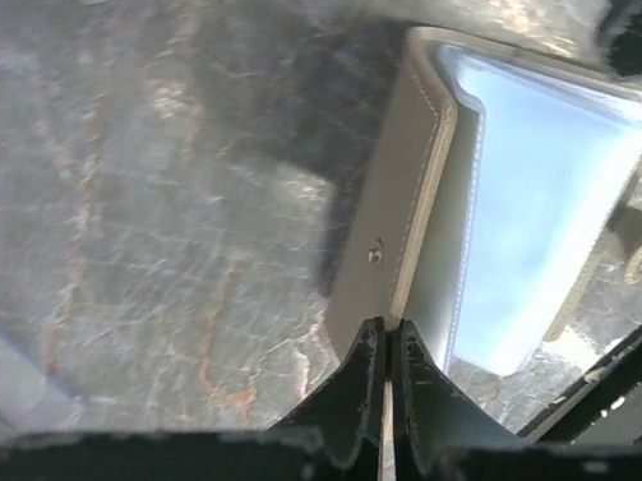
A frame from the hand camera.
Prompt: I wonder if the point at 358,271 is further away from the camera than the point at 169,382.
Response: no

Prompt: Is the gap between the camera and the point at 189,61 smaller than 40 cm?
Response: yes

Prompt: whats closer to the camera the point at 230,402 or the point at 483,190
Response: the point at 483,190

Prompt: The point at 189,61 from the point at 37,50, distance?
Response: 3.8 cm

